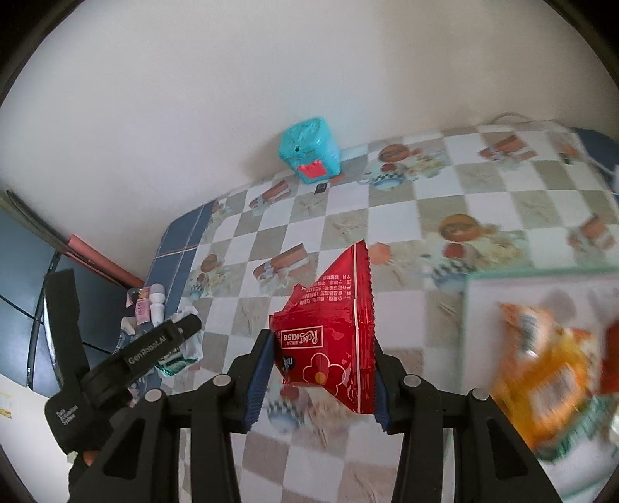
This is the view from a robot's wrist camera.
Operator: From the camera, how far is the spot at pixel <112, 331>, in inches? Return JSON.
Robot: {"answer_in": 37.0}
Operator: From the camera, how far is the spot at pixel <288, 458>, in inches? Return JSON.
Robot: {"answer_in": 8.3}
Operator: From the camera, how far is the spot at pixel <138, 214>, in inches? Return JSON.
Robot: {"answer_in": 26.2}
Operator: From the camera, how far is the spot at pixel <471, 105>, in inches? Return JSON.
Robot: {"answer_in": 9.9}
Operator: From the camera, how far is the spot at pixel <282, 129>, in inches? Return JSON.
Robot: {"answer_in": 14.9}
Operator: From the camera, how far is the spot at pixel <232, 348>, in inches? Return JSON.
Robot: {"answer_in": 12.6}
